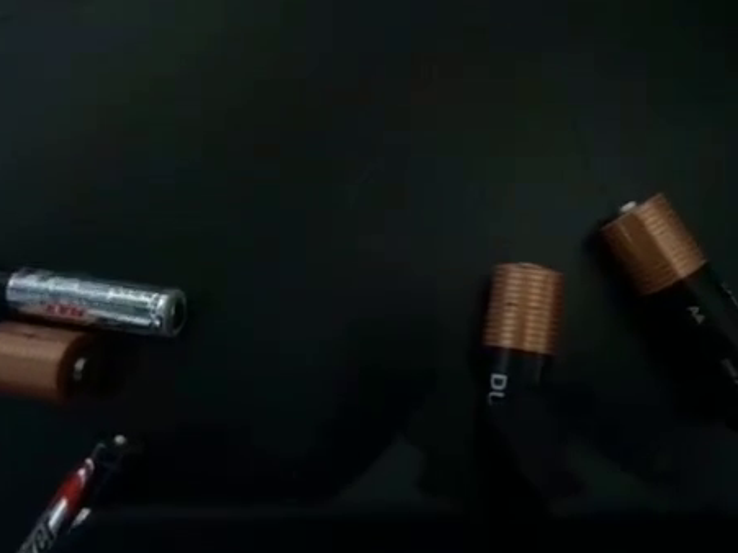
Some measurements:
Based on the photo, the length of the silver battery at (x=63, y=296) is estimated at 3 centimetres.
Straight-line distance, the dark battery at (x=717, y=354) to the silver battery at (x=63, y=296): 12 centimetres.
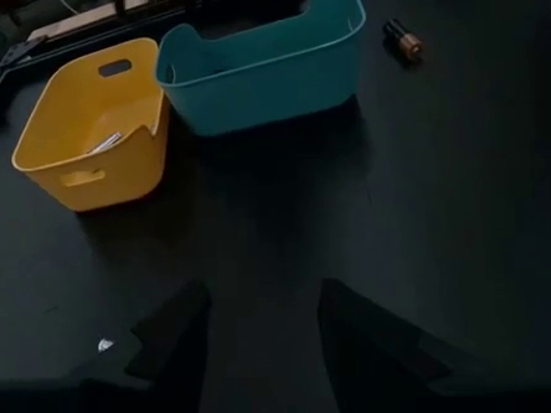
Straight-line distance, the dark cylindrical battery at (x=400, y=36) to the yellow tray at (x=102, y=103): 27 centimetres.
